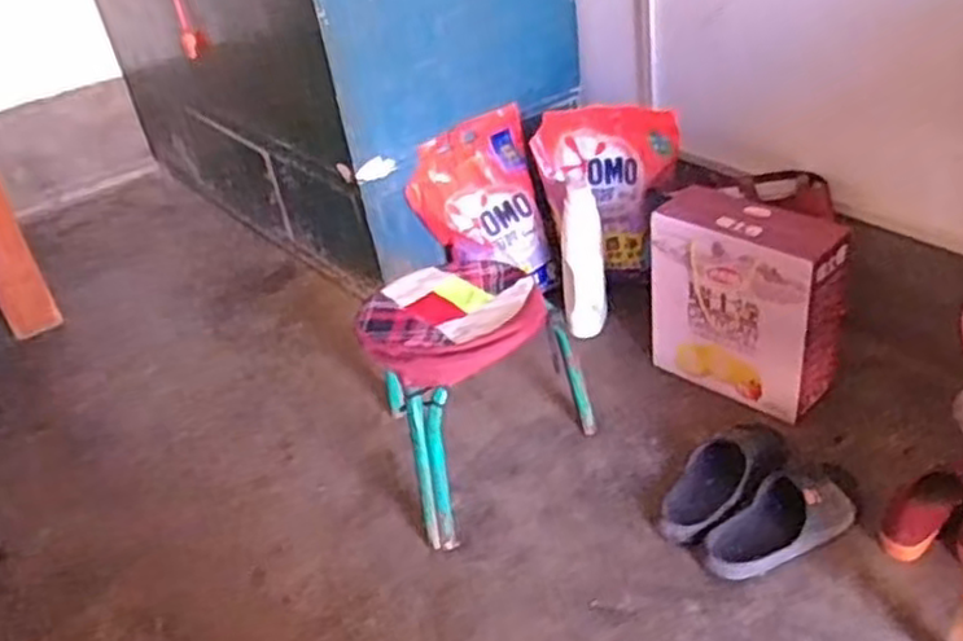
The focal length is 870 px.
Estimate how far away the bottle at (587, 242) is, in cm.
165.7
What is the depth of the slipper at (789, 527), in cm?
123.3
